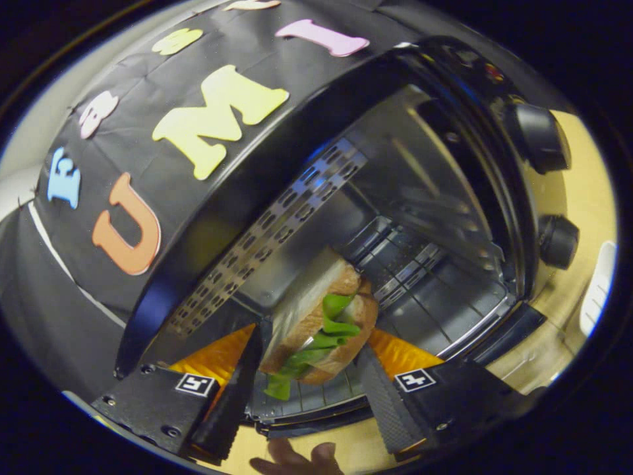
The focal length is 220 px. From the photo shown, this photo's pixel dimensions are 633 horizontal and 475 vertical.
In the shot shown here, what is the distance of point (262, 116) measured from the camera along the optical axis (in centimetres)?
42.5

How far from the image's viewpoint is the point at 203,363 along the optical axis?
0.075 m

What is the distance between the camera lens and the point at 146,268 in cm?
48.5

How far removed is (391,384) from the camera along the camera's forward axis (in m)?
0.064

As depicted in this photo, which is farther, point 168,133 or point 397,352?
point 168,133

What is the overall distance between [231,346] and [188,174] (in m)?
0.503

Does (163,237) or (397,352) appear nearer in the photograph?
(397,352)

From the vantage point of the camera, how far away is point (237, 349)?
0.317 feet

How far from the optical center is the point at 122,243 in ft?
1.462

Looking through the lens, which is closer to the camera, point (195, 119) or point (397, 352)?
point (397, 352)

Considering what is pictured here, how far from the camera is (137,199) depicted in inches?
16.74

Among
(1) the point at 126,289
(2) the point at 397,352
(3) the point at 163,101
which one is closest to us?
(2) the point at 397,352

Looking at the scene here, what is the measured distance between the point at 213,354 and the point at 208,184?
0.480 m

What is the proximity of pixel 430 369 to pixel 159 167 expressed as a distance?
2.097 ft

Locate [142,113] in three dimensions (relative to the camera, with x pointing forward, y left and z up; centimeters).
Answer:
(34.7, 48.7, 42.2)

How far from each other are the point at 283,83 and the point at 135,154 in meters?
0.460

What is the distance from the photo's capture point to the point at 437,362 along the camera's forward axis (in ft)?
0.244

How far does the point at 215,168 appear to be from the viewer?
0.452 metres

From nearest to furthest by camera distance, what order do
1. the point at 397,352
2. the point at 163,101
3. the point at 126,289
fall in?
the point at 397,352, the point at 163,101, the point at 126,289

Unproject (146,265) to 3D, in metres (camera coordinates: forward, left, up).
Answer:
(0.483, 0.508, -0.094)

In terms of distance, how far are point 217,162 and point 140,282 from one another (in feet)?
1.611

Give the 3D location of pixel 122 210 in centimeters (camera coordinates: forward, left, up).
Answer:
(42.1, 56.5, 9.6)

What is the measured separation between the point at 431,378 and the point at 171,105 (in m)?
0.732
